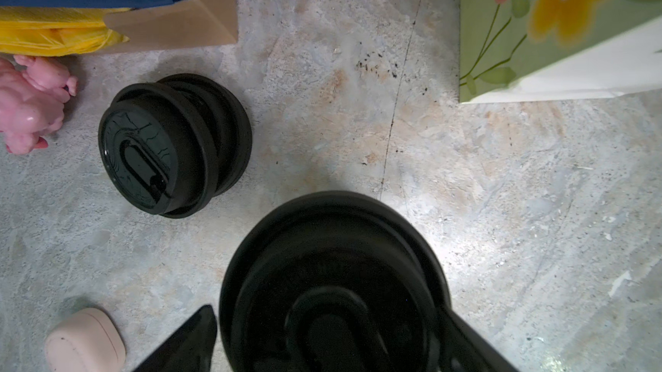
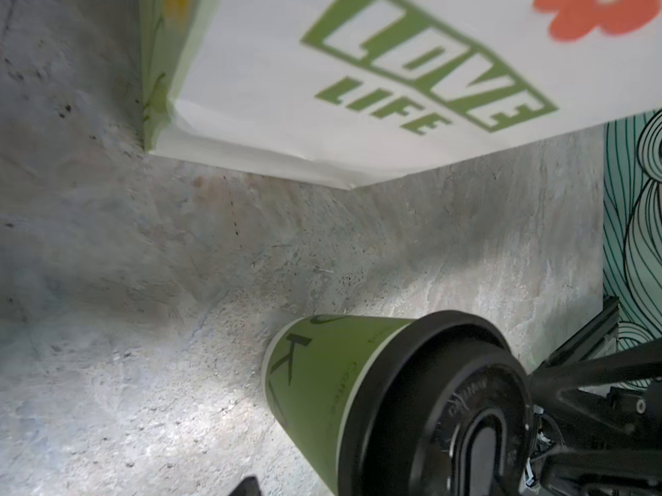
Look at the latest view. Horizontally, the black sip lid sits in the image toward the right.
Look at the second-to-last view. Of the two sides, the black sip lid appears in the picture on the left.
